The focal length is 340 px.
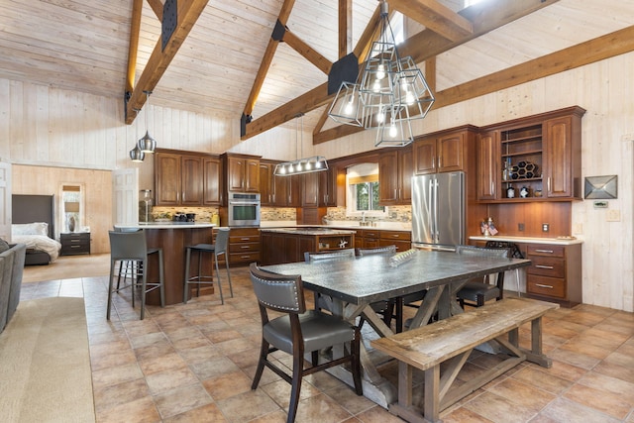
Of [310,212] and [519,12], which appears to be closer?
[519,12]

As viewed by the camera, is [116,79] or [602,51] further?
[116,79]

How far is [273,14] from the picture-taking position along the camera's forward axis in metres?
6.27

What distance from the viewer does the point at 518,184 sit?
509cm

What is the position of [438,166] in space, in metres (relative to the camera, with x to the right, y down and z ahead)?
(1.99, -0.73, 5.63)

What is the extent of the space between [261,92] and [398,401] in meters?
6.99

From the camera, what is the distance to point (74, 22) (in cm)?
530

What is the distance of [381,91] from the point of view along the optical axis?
2510mm

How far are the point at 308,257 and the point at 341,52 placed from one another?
314 cm

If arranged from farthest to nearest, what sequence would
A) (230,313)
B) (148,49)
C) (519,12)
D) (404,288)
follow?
(148,49) > (230,313) > (519,12) > (404,288)

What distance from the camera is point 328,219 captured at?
8.73 metres

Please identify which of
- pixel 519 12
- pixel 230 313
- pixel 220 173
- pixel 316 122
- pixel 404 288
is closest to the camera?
pixel 404 288

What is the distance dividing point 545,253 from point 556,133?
5.10 feet

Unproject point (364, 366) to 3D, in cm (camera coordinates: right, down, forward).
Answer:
(31, 101, 225)

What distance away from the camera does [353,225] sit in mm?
7992

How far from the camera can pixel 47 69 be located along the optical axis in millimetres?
5824

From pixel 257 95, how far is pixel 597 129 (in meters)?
5.96

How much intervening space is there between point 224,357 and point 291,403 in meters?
1.14

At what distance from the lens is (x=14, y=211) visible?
31.2ft

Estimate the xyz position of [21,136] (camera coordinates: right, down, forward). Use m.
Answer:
(-5.10, -1.30, 5.91)

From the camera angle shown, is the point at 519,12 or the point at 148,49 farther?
the point at 148,49

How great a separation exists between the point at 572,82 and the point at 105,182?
11.9 m

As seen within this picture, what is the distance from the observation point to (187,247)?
4559 millimetres
